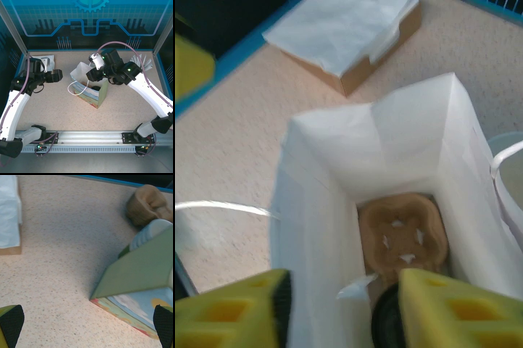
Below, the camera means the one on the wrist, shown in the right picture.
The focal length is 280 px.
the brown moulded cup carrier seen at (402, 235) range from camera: 0.40 m
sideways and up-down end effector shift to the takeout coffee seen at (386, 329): right by 0.04 m and down by 0.17 m
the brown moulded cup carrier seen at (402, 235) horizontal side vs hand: right
